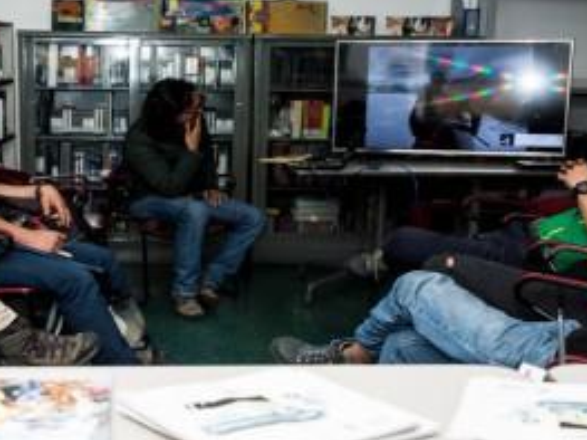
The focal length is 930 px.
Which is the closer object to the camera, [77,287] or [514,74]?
[77,287]

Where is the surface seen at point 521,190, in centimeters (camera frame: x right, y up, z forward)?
(132, 17, 565)

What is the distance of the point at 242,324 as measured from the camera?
427 centimetres

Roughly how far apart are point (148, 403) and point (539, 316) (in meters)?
1.77

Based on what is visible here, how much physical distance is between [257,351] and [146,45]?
7.82 ft

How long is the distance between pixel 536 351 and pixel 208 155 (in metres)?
3.09

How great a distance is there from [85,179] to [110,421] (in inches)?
187

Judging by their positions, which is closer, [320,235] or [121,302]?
[121,302]

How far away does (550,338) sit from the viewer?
7.05 ft

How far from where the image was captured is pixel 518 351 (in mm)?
2160

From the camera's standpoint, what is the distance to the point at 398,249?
12.1 feet

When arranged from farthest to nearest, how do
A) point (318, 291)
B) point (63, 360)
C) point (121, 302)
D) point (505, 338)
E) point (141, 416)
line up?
point (318, 291) > point (121, 302) > point (63, 360) > point (505, 338) > point (141, 416)

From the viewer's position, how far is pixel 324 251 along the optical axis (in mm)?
5700

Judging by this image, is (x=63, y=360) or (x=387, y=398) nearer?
(x=387, y=398)

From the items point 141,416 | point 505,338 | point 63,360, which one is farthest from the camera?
point 63,360

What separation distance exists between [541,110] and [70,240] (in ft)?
9.63

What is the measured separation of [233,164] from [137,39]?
36.8 inches

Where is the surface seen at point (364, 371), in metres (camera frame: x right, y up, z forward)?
(0.08, -0.18, 1.11)

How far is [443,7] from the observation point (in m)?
6.03

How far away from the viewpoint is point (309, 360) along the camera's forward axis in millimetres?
3098

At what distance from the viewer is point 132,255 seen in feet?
18.0

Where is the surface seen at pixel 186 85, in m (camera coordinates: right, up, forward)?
(-0.54, 0.67, 4.63)

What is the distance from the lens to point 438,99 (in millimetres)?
5509
